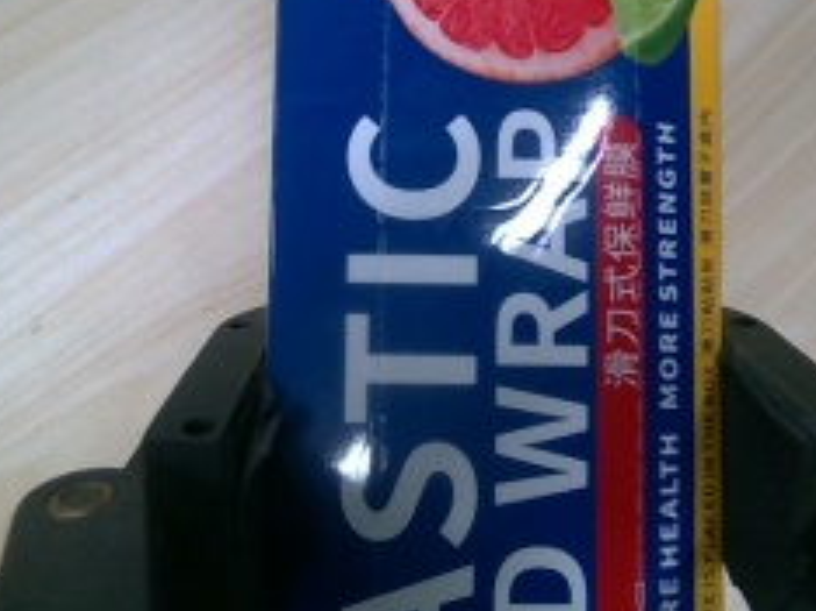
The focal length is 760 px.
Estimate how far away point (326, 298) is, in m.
0.084
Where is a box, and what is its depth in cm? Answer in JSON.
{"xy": [493, 598], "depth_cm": 8.0}
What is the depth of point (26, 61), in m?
0.199
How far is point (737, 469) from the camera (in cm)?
8.3
